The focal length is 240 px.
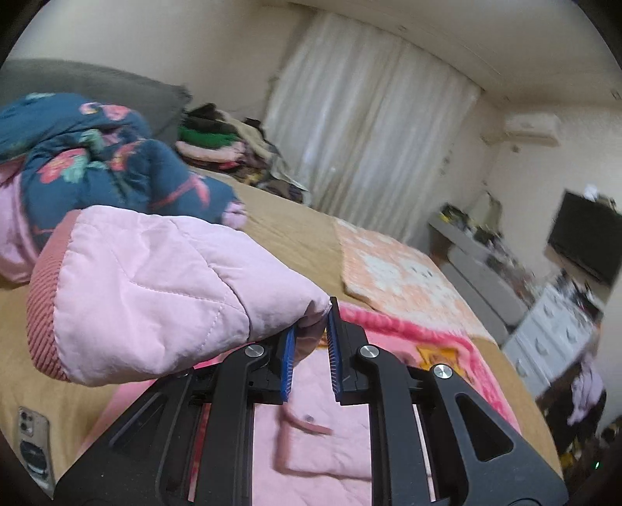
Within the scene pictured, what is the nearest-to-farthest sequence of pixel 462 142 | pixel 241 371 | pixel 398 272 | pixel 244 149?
pixel 241 371, pixel 398 272, pixel 244 149, pixel 462 142

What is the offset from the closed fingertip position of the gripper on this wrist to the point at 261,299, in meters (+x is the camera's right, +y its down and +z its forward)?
(-0.018, -0.016, -0.044)

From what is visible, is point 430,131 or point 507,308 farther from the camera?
point 430,131

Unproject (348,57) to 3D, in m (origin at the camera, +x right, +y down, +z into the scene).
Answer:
(0.418, -2.111, 2.009)

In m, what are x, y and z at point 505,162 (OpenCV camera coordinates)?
(2.322, -1.014, 2.004)

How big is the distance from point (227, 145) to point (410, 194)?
6.783ft

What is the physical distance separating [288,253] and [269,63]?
8.091 ft

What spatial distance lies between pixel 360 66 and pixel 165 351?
290.7 cm

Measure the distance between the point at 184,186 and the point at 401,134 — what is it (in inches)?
98.58

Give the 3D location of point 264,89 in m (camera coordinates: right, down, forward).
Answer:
(-0.514, -1.772, 2.232)

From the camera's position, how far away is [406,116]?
2.256m

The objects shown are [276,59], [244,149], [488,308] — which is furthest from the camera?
[276,59]

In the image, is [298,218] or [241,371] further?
[298,218]

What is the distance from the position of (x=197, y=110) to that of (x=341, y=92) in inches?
58.95

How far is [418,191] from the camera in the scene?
2.584 metres

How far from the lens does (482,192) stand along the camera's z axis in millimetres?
2341

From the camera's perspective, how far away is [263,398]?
6.3cm

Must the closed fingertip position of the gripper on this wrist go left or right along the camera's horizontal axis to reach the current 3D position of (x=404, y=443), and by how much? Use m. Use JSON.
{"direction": "right", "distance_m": 0.023}

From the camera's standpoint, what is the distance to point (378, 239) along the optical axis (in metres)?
1.562

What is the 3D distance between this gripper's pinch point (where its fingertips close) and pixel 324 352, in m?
0.403

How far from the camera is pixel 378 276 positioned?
1.017 m

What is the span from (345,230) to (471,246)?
4.562 feet

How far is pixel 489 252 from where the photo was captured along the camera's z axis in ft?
6.283

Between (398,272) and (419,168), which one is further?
(419,168)

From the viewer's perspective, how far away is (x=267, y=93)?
225.1cm

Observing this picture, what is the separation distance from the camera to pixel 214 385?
63 mm

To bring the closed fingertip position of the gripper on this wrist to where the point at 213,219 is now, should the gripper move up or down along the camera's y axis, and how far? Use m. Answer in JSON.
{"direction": "up", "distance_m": 0.122}
